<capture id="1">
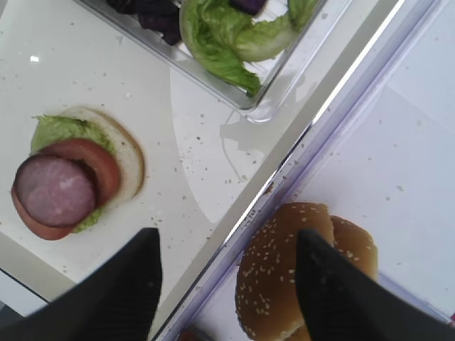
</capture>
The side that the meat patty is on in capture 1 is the left.
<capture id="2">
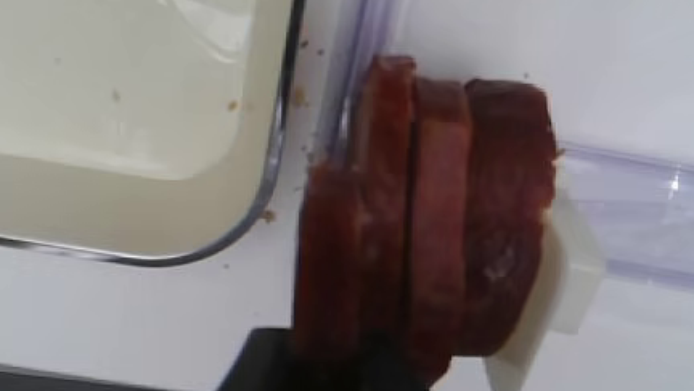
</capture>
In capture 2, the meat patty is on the right.
